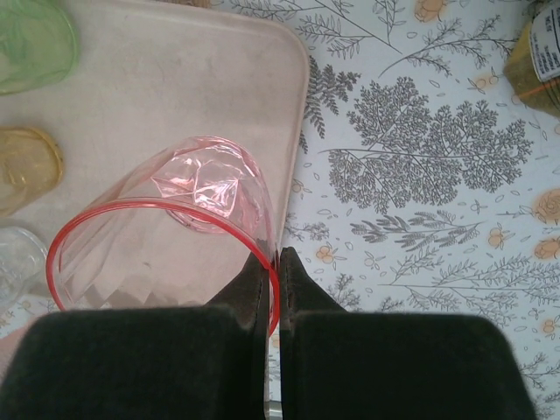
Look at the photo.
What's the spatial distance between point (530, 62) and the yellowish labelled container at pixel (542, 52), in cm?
Close to 0.9 centimetres.
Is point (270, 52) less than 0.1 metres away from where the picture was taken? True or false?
false
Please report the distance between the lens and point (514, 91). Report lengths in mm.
Its depth is about 251 millimetres.
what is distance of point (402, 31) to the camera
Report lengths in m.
Depth: 0.245 metres.
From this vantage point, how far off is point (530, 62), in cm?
About 22.1 centimetres from the camera.
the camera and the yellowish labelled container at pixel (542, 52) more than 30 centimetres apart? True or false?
false
